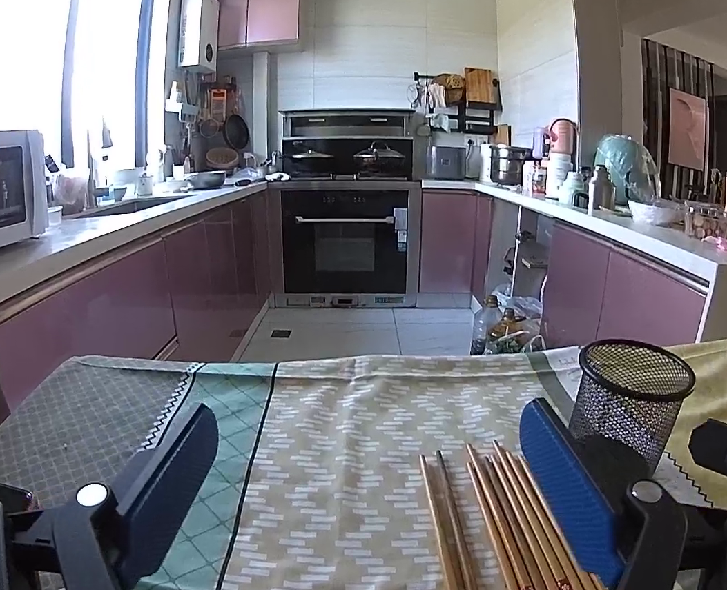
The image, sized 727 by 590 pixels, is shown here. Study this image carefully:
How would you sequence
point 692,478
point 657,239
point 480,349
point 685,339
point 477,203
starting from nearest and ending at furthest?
1. point 692,478
2. point 685,339
3. point 657,239
4. point 480,349
5. point 477,203

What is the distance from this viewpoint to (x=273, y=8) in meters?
2.301

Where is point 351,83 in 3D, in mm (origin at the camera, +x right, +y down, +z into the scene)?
(-89, -1480, 2716)

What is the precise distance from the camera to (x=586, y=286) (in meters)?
1.180

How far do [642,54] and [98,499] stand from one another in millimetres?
4076

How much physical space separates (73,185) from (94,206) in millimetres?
174

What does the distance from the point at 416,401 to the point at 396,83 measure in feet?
9.248

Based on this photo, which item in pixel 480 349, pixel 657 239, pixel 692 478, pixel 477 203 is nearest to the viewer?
pixel 692 478

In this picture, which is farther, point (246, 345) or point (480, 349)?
point (246, 345)

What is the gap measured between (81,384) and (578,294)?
1.308m

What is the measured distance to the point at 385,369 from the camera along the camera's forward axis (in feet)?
1.399

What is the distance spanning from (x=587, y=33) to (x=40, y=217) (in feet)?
7.225

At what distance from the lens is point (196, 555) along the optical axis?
0.682 ft

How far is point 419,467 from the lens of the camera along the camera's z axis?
0.982 ft

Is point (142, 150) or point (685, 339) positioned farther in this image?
point (142, 150)

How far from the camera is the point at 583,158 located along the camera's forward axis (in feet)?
5.604

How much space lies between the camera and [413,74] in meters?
2.694

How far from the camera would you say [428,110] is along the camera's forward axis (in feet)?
8.968

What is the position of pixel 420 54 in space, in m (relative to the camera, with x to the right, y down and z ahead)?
(0.397, -1.697, 2.650)

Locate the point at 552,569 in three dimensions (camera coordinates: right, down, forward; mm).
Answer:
(110, 162, 193)

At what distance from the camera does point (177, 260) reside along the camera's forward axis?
48.68 inches

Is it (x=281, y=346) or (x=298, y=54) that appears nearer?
(x=281, y=346)

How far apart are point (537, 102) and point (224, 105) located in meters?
2.020
